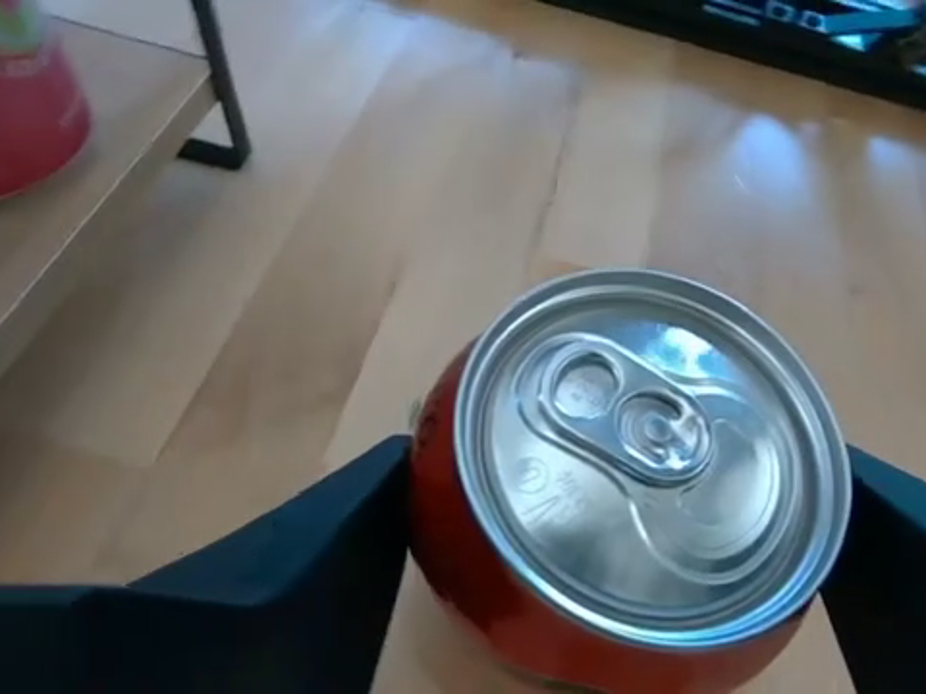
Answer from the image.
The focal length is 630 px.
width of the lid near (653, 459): 53 millimetres
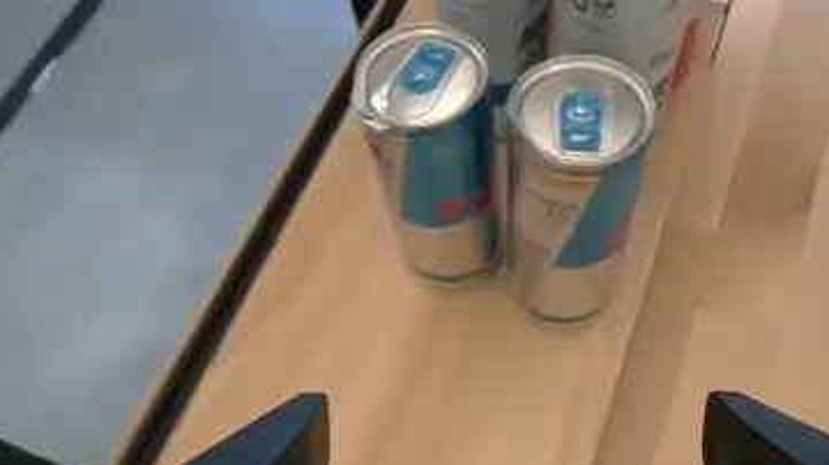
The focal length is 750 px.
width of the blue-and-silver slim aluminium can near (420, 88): 48 millimetres
